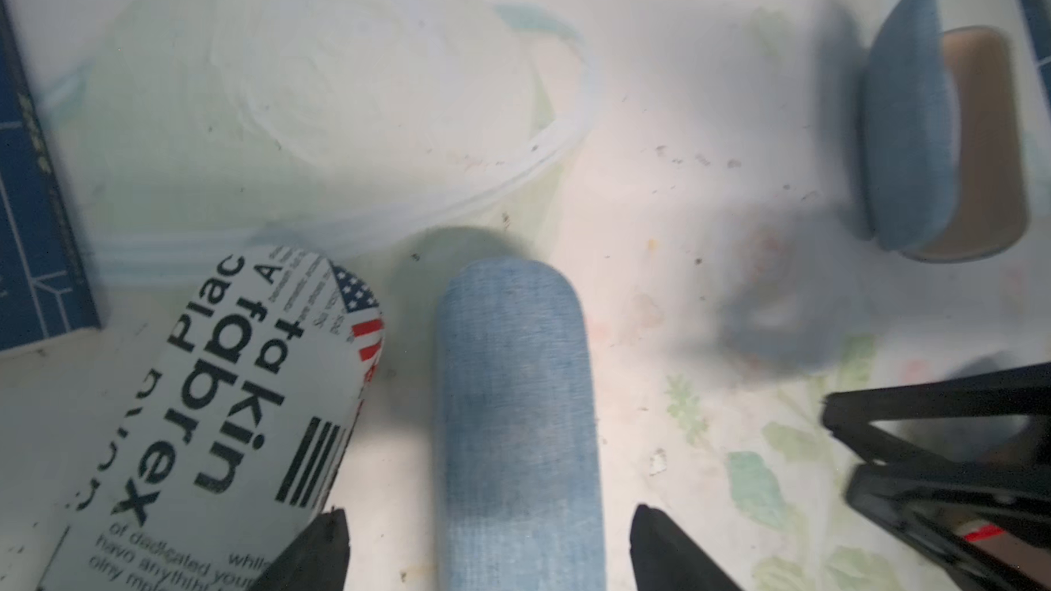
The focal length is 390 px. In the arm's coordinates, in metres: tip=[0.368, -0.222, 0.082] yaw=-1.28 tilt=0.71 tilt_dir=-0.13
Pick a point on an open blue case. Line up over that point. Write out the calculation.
Open blue case: pixel (918, 130)
Spot straight below the gripper: (457, 478)
Gap right in the picture ~ 0.276 m
Gap up in the picture ~ 0.162 m
Picture right, in the arm's axes = (cos(yaw), sin(yaw)) = (cos(-1.28), sin(-1.28)) = (0.287, -0.958)
Picture up, in the arm's axes = (-sin(yaw), cos(yaw)) = (0.958, 0.287)
Move = gap right * picture right + gap up * picture up = 0.276 * (0.287, -0.958) + 0.162 * (0.958, 0.287) = (0.234, -0.218) m
Goal = tip + move = (0.368, -0.222) + (0.234, -0.218) = (0.602, -0.440) m
Length of the move = sqrt(0.234**2 + (-0.218)**2) = 0.320 m
Lined up already (within 0.02 m)? 0.320 >= 0.02, so no
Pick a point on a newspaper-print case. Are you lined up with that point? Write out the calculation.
Newspaper-print case: pixel (218, 405)
Spot straight below the gripper: (457, 478)
Gap right in the picture ~ -0.069 m
Gap up in the picture ~ 0.023 m
Picture right, in the arm's axes = (cos(yaw), sin(yaw)) = (cos(-1.28), sin(-1.28)) = (0.287, -0.958)
Picture up, in the arm's axes = (-sin(yaw), cos(yaw)) = (0.958, 0.287)
Move = gap right * picture right + gap up * picture up = -0.069 * (0.287, -0.958) + 0.023 * (0.958, 0.287) = (0.002, 0.073) m
Goal = tip + move = (0.368, -0.222) + (0.002, 0.073) = (0.370, -0.149) m
Length of the move = sqrt(0.002**2 + 0.073**2) = 0.073 m
Lined up (within 0.02 m)? 0.073 >= 0.02, so no
